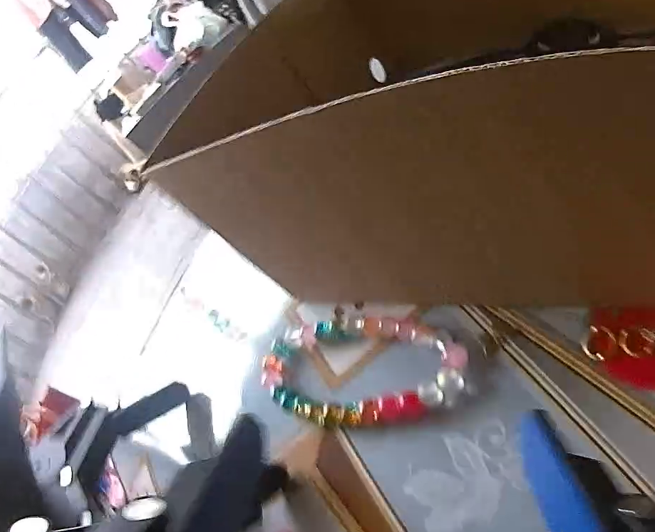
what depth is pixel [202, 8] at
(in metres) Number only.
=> 1.425
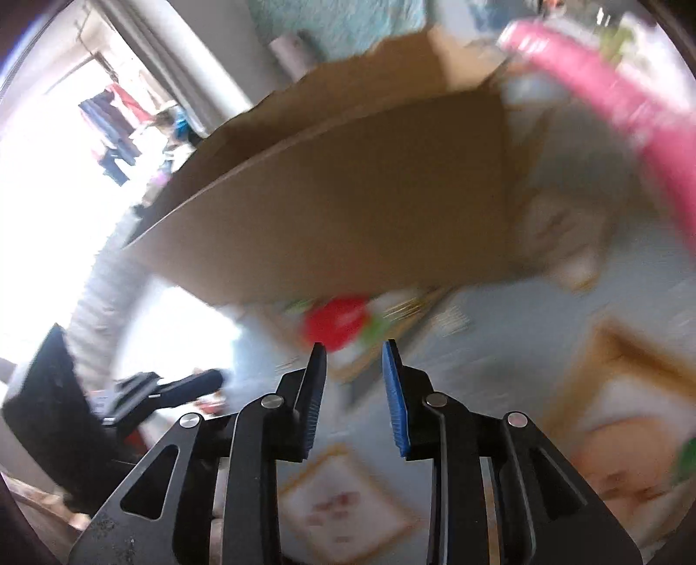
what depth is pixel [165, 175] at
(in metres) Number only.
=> 1.292
